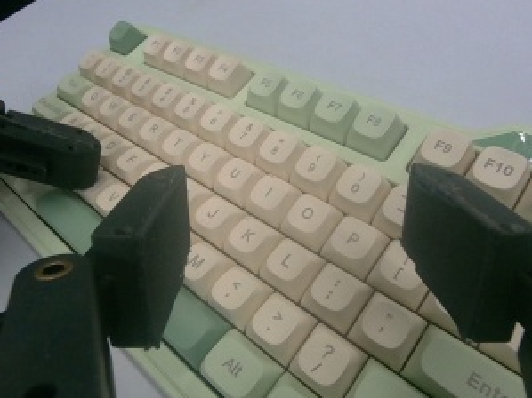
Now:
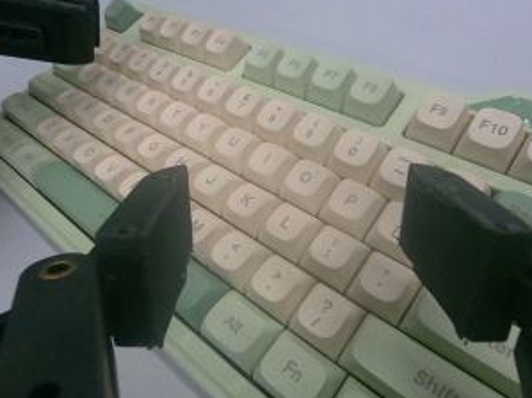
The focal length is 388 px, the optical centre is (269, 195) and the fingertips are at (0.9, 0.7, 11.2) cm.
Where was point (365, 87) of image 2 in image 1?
[369, 121]
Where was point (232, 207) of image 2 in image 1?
[233, 243]
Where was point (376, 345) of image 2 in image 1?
[377, 394]
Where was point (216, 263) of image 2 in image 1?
[216, 302]
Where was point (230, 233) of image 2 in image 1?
[231, 270]
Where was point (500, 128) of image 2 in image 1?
[505, 168]
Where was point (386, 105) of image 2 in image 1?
[390, 139]
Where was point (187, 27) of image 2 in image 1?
[191, 52]
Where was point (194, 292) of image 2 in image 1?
[194, 329]
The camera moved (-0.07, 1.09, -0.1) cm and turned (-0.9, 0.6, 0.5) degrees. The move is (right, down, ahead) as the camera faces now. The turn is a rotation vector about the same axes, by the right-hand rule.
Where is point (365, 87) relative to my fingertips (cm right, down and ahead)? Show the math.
In image 1: (369, 121)
Lens distortion: small
Without the rotation = (369, 121) rotated by (0.9, -0.6, -0.5) degrees = (364, 114)
Disparity in y = 114 − 87 = 27 px
Pixels from centre = 114 − 195 = -81 px
Depth = (focal length × move down − pixels from centre × move ahead) ÷ disparity = (388 × 1.09 − (-81) × (-0.1)) ÷ 27 = (422.92 − 8.1) ÷ 27 = 414.82 ÷ 27 = 15.4 cm
Right of the camera = (x − centre x) × depth ÷ focal length = (365 − 269) × 15.4 ÷ 388 = 3.8 cm
Down from the camera = (y − centre y) × depth ÷ focal length = (87 − 195) × 15.4 ÷ 388 = -4.3 cm
From the fingertips = (right, down, depth) − fingertips = (3.8, -4.3, 15.4) − (0.9, 0.7, 11.2) = (2.9, -5.0, 4.2) cm
If I closed now, would that point be between the fingertips? no
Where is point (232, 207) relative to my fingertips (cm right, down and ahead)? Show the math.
In image 1: (233, 243)
Lens distortion: small
Without the rotation = (233, 243) rotated by (0.9, -0.6, -0.5) degrees = (229, 237)
Disparity in y = 237 − 207 = 30 px
Pixels from centre = 237 − 195 = 42 px
Depth = (focal length × move down − pixels from centre × move ahead) ÷ disparity = (388 × 1.09 − 42 × (-0.1)) ÷ 30 = (422.92 − (-4.2)) ÷ 30 = 427.12 ÷ 30 = 14.2 cm
Right of the camera = (x − centre x) × depth ÷ focal length = (232 − 269) × 14.2 ÷ 388 = -1.4 cm
Down from the camera = (y − centre y) × depth ÷ focal length = (207 − 195) × 14.2 ÷ 388 = 0.4 cm
From the fingertips = (right, down, depth) − fingertips = (-1.4, 0.4, 14.2) − (0.9, 0.7, 11.2) = (-2.3, -0.3, 3.0) cm
If I closed now, would that point be between the fingertips? no
